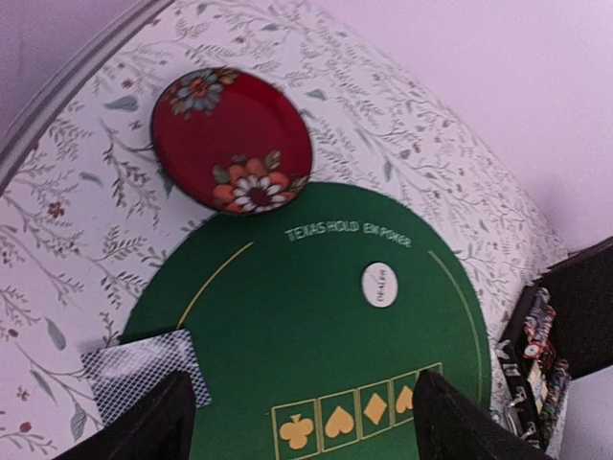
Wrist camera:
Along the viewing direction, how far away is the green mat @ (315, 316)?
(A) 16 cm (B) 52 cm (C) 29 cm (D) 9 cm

(C)

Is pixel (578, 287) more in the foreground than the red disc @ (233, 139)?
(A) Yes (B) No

(B)

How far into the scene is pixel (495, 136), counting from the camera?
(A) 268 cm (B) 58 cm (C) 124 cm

(B)

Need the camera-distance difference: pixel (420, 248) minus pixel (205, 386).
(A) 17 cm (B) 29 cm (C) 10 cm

(A)

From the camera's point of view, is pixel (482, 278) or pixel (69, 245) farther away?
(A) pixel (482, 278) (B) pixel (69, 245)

(A)

